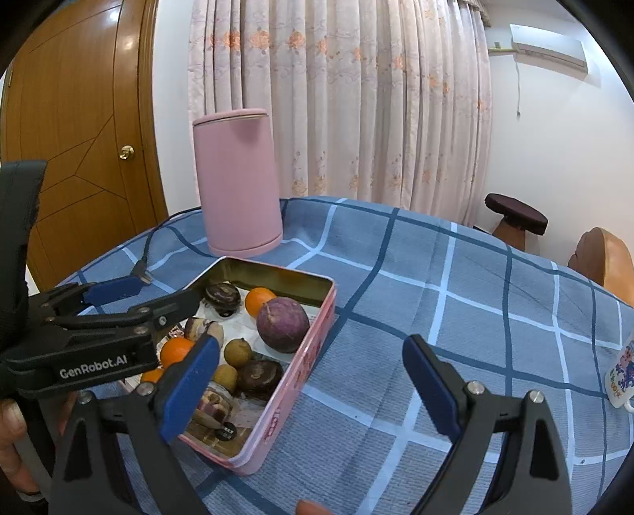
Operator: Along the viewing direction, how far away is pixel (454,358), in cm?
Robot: ~21.1 centimeters
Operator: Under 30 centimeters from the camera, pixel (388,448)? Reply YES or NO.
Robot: YES
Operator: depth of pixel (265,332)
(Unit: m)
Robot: ~0.200 meters
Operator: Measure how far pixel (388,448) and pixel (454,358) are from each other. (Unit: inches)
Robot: ~4.8 inches
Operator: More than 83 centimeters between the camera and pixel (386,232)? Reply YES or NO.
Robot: NO
